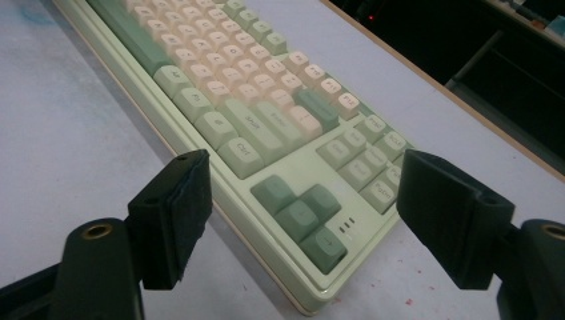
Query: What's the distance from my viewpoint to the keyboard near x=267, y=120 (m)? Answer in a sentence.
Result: Looking through the camera, the keyboard near x=267, y=120 is about 0.187 m away.
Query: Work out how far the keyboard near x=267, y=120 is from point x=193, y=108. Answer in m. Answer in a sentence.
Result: The distance of the keyboard near x=267, y=120 from point x=193, y=108 is about 0.046 m.
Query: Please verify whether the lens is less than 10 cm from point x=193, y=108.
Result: Nope
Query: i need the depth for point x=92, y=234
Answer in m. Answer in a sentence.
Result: From where the picture was taken, point x=92, y=234 is about 0.066 m away.
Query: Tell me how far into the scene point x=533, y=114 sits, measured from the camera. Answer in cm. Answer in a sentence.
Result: The depth of point x=533, y=114 is 132.0 cm.
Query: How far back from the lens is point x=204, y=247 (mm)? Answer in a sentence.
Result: The camera sees point x=204, y=247 at a depth of 149 mm.
